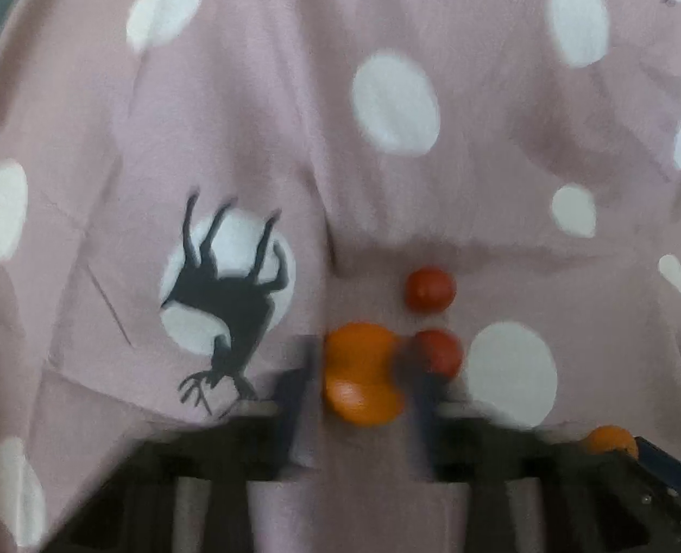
Q: Is point (556, 294) further back in the scene than point (486, 39)? Reply YES or NO.
A: YES
Q: If I drew a straight line from point (607, 133) to point (556, 294), how long would it be?
A: 15.0 cm
Q: Between point (335, 141) and point (350, 402), what's the distance?
A: 12.3 cm
Q: How far apart are point (486, 39) and point (399, 179) in real space, point to point?
A: 12.5 cm
